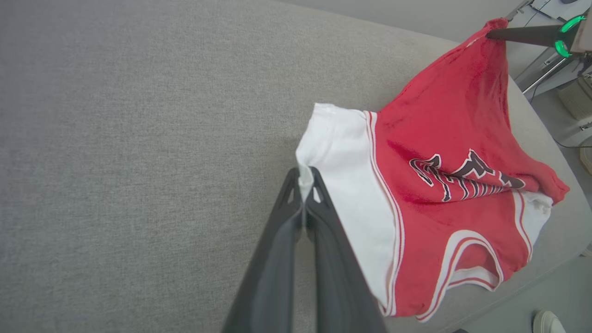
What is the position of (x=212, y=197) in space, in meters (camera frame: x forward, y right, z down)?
(0.196, -0.071, 0.034)

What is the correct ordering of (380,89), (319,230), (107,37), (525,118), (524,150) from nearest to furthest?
(319,230), (107,37), (380,89), (524,150), (525,118)

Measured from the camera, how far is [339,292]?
57mm

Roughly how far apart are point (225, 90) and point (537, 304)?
3.861ft

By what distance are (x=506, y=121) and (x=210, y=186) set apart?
1.391ft

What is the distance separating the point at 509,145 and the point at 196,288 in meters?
0.438

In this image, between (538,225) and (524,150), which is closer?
(538,225)

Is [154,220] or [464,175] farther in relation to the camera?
[464,175]

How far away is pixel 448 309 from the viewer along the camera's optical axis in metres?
0.234

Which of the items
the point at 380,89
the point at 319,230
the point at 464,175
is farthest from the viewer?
the point at 380,89

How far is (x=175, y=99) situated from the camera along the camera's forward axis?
0.219 meters

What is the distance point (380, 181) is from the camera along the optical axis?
0.231m

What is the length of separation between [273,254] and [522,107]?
2.203 ft

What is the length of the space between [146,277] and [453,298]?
11.82 inches

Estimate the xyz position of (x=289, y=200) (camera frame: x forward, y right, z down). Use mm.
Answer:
(87, -2, 16)

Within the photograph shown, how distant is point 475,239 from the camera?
0.262 meters

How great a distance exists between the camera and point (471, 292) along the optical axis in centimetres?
25.1

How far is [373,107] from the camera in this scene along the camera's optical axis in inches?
11.70

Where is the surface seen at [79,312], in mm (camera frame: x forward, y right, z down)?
(144, -147, 106)

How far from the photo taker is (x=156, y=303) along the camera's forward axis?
0.160 m

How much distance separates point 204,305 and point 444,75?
36.8 centimetres

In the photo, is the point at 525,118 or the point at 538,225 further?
the point at 525,118

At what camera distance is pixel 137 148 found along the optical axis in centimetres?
19.2
